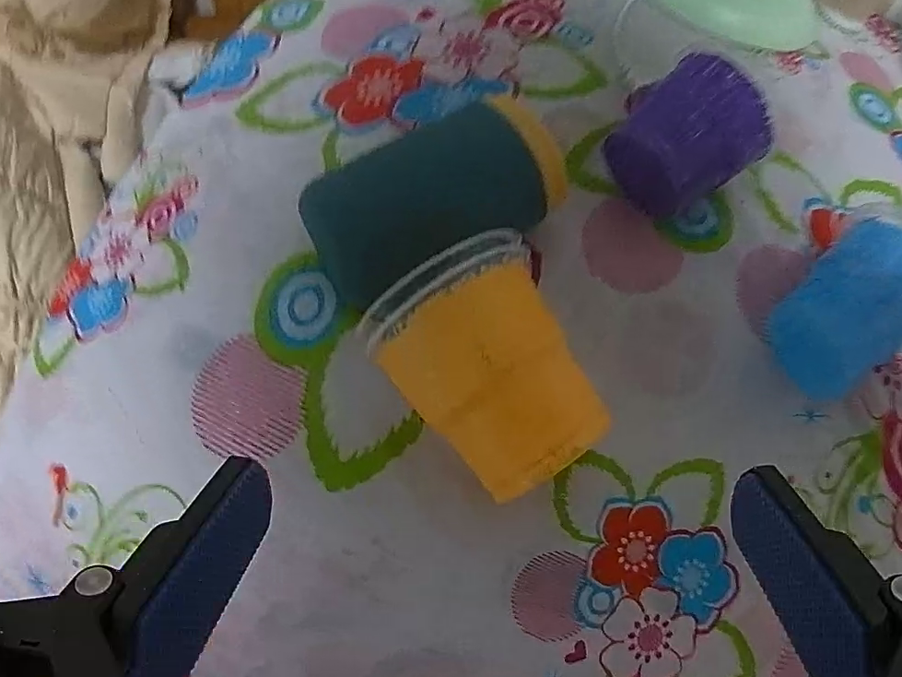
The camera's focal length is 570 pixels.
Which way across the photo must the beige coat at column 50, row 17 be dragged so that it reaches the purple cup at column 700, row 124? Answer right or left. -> right
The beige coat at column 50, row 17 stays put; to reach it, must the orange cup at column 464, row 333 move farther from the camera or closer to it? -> farther
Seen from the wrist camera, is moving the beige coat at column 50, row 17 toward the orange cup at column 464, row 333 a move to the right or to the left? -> right
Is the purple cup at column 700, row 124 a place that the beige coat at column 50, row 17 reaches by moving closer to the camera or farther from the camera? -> closer
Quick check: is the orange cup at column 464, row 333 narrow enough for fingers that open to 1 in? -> no
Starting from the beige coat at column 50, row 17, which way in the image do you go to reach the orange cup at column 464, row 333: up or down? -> down
